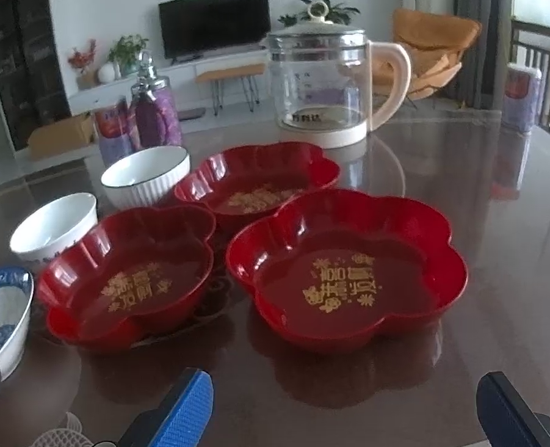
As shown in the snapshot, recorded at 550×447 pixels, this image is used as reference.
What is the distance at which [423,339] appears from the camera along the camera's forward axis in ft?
0.797

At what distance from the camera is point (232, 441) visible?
7.87 inches

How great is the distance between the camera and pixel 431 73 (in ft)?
5.251

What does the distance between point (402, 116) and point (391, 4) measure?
2.581 meters

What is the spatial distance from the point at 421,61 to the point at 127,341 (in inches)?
78.54

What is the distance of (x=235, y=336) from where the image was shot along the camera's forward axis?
0.898ft

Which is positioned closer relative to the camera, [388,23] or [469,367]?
[469,367]

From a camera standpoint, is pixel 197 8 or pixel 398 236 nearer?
pixel 398 236

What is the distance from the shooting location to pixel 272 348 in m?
0.258

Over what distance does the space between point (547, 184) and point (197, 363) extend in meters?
0.478

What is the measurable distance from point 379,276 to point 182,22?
301.8 cm

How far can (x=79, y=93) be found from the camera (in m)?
2.828

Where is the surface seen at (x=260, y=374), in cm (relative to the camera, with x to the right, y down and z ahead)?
(-1.2, 10.1, 24.0)

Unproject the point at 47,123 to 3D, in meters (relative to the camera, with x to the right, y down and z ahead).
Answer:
(-2.119, -0.970, 2.938)

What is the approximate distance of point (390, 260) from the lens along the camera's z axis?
1.011 ft

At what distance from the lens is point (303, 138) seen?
1.812 ft

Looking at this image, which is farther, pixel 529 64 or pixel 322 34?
pixel 529 64

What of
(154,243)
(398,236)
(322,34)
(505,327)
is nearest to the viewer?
(505,327)

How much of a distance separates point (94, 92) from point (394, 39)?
2.382m

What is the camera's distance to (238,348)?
10.32 inches

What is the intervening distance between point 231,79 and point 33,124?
1943 mm

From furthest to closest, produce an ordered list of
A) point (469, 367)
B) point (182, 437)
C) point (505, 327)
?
point (505, 327)
point (469, 367)
point (182, 437)

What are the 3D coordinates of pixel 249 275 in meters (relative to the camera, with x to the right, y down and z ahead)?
(-0.020, 0.041, 0.299)
